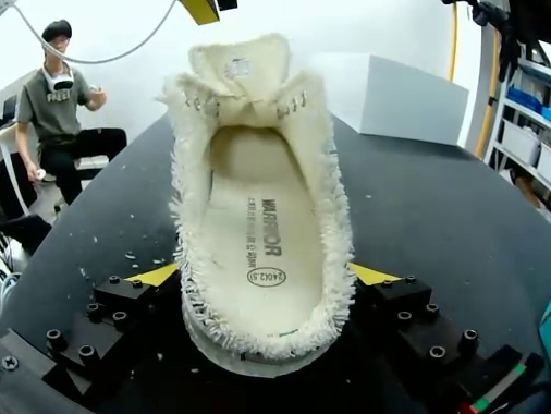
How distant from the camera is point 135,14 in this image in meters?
0.877

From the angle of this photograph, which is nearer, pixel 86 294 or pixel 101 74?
pixel 86 294

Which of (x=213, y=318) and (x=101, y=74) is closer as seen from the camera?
(x=213, y=318)

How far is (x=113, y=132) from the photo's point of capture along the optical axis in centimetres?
102.0

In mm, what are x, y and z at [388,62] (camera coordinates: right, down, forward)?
(193, -235, 296)

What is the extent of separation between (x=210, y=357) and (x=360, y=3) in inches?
71.51

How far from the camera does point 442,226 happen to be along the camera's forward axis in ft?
0.562

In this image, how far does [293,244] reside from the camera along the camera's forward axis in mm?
121

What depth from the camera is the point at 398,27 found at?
1.115m

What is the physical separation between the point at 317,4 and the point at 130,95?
141.0cm

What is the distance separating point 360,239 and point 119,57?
1732mm

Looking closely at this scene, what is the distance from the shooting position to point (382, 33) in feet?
3.778

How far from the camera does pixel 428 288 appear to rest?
7.1 cm

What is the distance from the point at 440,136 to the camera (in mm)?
391

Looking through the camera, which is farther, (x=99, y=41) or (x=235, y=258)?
(x=99, y=41)

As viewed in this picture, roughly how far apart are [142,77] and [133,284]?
1.632 meters

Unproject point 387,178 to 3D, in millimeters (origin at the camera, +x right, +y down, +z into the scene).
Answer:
(128, -31, 240)

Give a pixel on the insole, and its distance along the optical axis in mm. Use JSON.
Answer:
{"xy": [258, 223], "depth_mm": 130}
